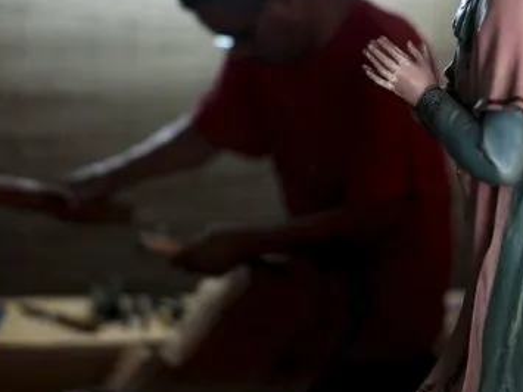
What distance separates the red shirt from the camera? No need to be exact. 393 cm
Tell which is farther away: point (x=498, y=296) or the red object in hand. the red object in hand
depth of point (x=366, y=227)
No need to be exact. 391 cm
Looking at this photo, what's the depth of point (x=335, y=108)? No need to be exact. 393 cm
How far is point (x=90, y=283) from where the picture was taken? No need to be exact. 407 cm
